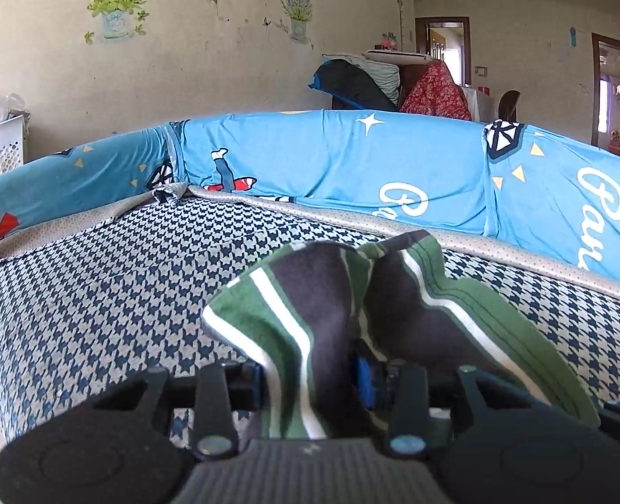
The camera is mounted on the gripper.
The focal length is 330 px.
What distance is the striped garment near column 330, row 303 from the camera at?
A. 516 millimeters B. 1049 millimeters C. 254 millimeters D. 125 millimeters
D
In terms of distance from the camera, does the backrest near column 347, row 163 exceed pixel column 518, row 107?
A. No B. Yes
A
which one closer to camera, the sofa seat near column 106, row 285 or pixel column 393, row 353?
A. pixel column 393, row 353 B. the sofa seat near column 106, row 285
A
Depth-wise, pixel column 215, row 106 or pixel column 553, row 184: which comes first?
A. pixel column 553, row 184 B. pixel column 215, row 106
A
